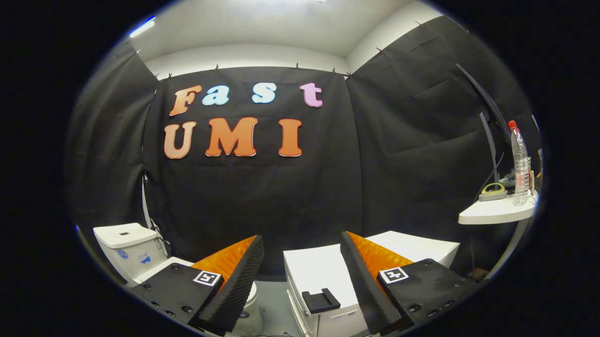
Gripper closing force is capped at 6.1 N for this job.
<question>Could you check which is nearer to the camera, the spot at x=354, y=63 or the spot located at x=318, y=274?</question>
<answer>spot located at x=318, y=274</answer>
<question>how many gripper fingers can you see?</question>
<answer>There are two gripper fingers in view.</answer>
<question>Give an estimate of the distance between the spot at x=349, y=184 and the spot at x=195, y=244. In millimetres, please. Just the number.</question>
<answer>1429</answer>
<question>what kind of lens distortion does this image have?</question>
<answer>strong fisheye, with black corners</answer>
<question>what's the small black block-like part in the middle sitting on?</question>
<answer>a white cabinet or box</answer>
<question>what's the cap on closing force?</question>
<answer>6.1 N</answer>
